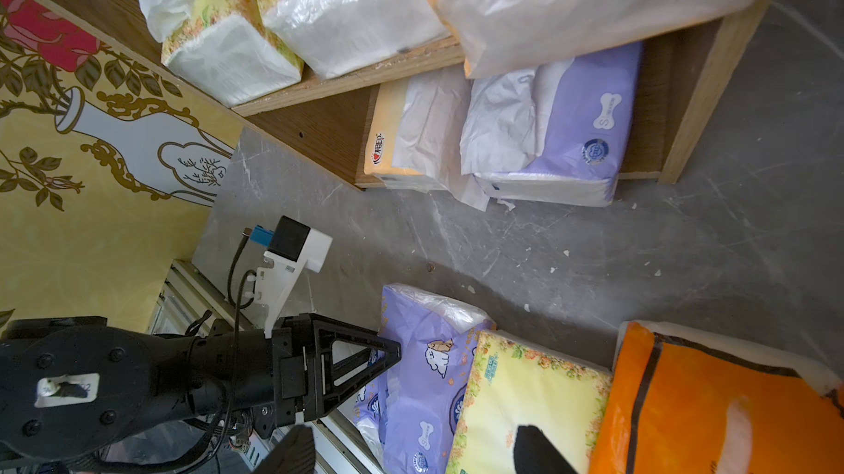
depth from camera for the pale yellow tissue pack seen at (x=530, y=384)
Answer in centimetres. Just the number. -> 21.9
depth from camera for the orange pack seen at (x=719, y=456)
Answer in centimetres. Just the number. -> 14.9
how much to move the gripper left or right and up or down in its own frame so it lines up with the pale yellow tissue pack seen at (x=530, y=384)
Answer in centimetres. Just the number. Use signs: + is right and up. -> 8.4, -8.1
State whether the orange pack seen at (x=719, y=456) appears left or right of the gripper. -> right
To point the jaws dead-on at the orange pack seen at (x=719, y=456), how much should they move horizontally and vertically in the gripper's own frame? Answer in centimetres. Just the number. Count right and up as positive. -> 14.8, -5.6
